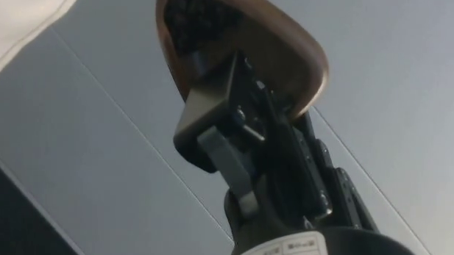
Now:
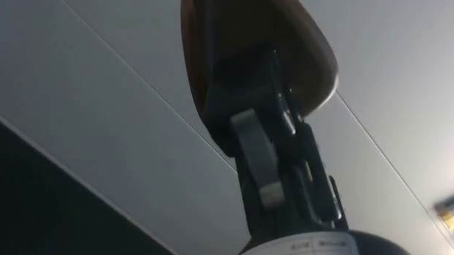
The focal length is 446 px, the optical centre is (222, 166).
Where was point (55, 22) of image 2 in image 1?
[150, 174]
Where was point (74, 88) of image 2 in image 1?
[158, 236]
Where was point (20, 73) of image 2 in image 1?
[112, 218]
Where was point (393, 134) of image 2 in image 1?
out of view
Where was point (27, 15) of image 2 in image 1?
[127, 166]
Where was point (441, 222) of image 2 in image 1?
out of view
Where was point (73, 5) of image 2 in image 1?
[168, 161]
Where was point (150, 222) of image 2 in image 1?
out of view
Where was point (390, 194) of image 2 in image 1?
out of view
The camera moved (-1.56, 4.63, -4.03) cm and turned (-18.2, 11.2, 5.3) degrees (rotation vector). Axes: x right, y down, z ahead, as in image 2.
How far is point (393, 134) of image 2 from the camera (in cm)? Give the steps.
Match in image 1: out of view, so can't triangulate
Estimated depth: about 140.4 cm
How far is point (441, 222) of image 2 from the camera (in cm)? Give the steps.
Match in image 1: out of view, so can't triangulate
Estimated depth: about 166.5 cm
